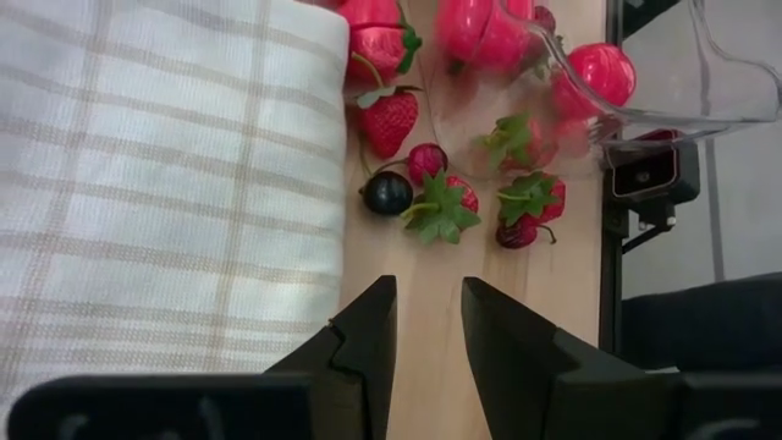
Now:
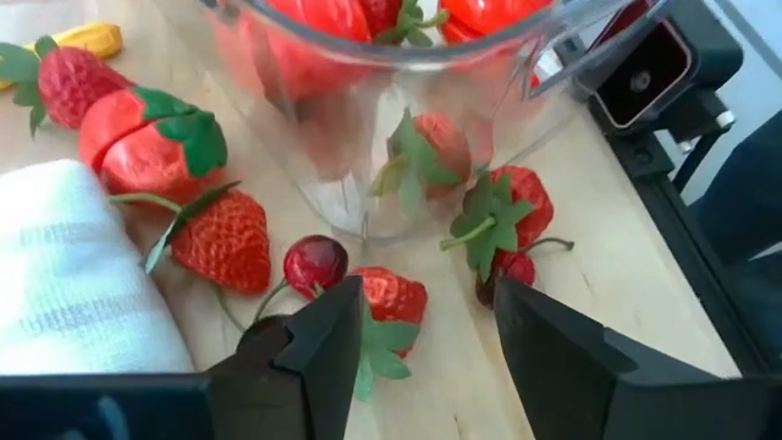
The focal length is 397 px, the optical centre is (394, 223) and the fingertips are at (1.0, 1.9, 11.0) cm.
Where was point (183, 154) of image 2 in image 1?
[402, 56]
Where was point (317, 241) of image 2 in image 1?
[437, 149]
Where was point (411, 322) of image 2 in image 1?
[474, 215]
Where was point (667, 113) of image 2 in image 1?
[645, 202]
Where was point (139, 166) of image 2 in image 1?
[378, 47]
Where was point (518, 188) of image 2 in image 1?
[554, 189]
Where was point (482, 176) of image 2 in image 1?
[536, 172]
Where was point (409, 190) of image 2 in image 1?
[498, 153]
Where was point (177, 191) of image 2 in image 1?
[385, 73]
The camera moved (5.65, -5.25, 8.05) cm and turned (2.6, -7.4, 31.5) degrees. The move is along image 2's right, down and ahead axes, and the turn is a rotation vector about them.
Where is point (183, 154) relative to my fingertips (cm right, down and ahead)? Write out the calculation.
Same point in image 1: (402, 56)
Lens distortion: small
Without the rotation = (402, 56) rotated by (-2.6, 7.4, -31.5) degrees = (368, 83)
Parallax in x = 368 - 183 = 185 px
Pixels from centre = 368 - 394 = -26 px
Depth = (focal length · move right - pixels from centre · move ahead) / parallax = (397 · 5.65 - (-26) · 8.05) / 185 = (2243.05 - (-209.3)) / 185 = 2452.35 / 185 = 13.3 cm
Right of the camera = (x - centre x) · depth / focal length = (183 - 394) · 13.3 / 397 = -7.1 cm
Down from the camera = (y - centre y) · depth / focal length = (154 - 223) · 13.3 / 397 = -2.3 cm
Offset = (right, down, depth) - fingertips = (-7.1, -2.3, 13.3) - (1.0, 1.9, 11.0) = (-8.1, -4.2, 2.3) cm
Would the fingertips close on that exact spot? no
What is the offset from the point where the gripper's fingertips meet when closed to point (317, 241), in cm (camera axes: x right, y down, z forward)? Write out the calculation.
Same point in image 1: (437, 149)
Lens distortion: small
Without the rotation = (437, 149) rotated by (-2.6, 7.4, -31.5) degrees = (446, 140)
Parallax in x = 446 - 317 = 129 px
Pixels from centre = 446 - 394 = 52 px
Depth = (focal length · move right - pixels from centre · move ahead) / parallax = (397 · 5.65 - 52 · 8.05) / 129 = (2243.05 - 418.6) / 129 = 1824.45 / 129 = 14.1 cm
Right of the camera = (x - centre x) · depth / focal length = (317 - 394) · 14.1 / 397 = -2.7 cm
Down from the camera = (y - centre y) · depth / focal length = (241 - 223) · 14.1 / 397 = 0.6 cm
Offset = (right, down, depth) - fingertips = (-2.7, 0.6, 14.1) - (1.0, 1.9, 11.0) = (-3.7, -1.3, 3.1) cm
Would the fingertips close on that exact spot? no
